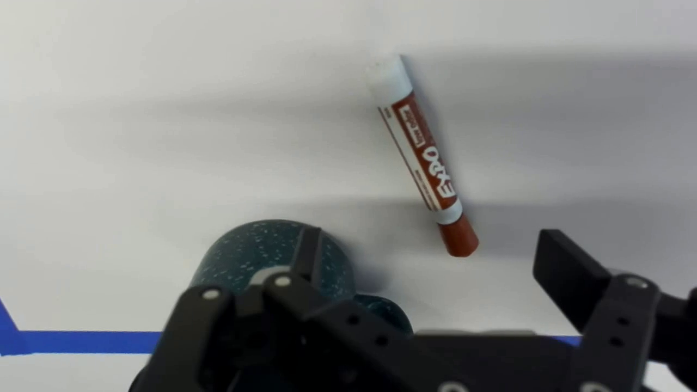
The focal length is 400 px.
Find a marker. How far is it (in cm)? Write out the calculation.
Location: (390, 87)
Edge pixels: (407, 164), (439, 151)
Apparent size = sqrt((439 - 407)^2 + (164 - 151)^2) = 35 px
True size: about 1.7 cm
Distance from the camera = focal length * true size / apparent size = 400 * 1.7 / 35 = 19.4 cm
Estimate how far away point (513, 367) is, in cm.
8.5
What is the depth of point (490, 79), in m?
0.19
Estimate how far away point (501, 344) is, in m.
0.09
